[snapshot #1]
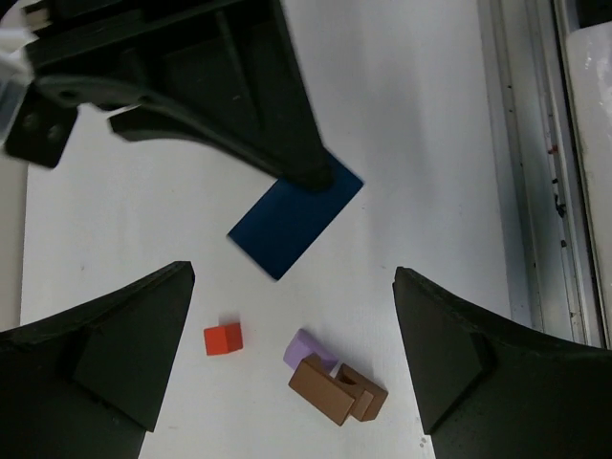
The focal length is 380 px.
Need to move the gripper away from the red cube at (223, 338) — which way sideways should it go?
right

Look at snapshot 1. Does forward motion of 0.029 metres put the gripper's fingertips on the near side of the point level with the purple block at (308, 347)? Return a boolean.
true

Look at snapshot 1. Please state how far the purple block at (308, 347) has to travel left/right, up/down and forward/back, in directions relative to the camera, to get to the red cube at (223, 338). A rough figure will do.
left by 0.09 metres, up by 0.00 metres, forward by 0.03 metres

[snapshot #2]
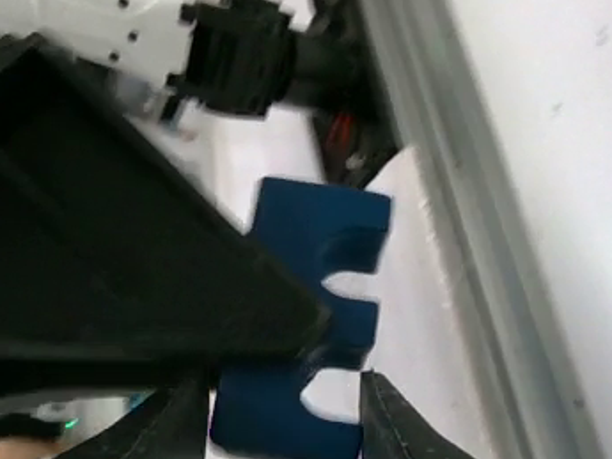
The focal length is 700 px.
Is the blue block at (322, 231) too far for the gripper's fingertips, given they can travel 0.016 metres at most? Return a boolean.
true

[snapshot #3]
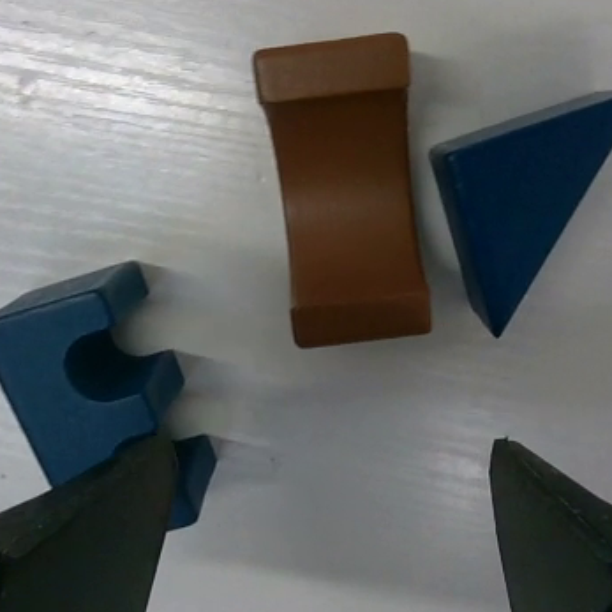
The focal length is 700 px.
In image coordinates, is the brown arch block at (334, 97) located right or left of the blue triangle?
left

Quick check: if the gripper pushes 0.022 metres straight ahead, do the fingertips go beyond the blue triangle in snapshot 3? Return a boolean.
false

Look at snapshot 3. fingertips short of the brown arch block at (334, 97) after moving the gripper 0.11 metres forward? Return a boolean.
false

